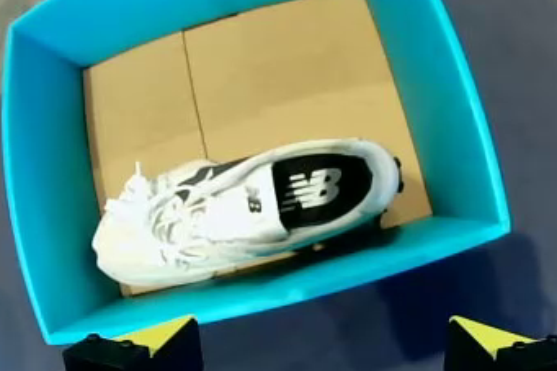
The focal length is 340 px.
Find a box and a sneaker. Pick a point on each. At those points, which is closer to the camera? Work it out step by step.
Box: at (249, 82), depth ≈ 34.0 cm
Sneaker: at (206, 219), depth ≈ 24.2 cm
Compare the depths: 24.2 < 34.0
Closer: sneaker
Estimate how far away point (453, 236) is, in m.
0.222
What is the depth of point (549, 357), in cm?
6.7
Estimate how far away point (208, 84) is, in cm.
33.7
